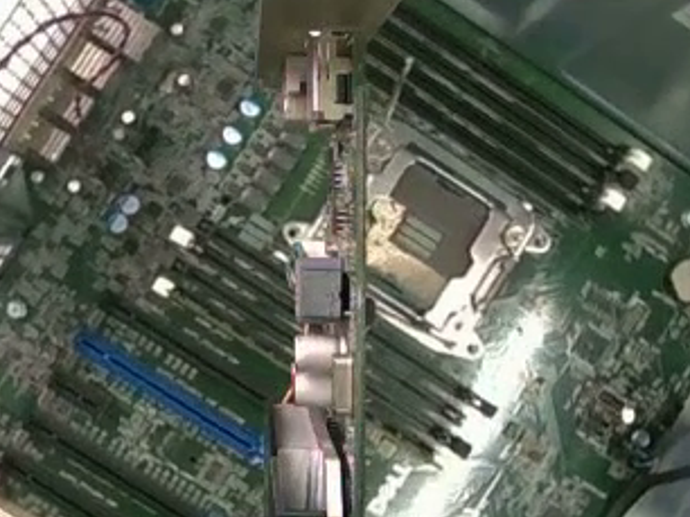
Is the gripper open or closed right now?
I can't tell, since no gripper fingers are clearly visible in the photo.
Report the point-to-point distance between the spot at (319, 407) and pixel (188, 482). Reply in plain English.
Roughly 24.6 cm.
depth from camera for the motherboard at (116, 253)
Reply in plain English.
37.7 cm.
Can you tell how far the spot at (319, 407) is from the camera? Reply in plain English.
Approximately 15.4 cm.
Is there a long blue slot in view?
Yes, there's a long blue slot at the lower left.
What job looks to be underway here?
It looks like a circuit board is being fitted into or taken out of a computer.
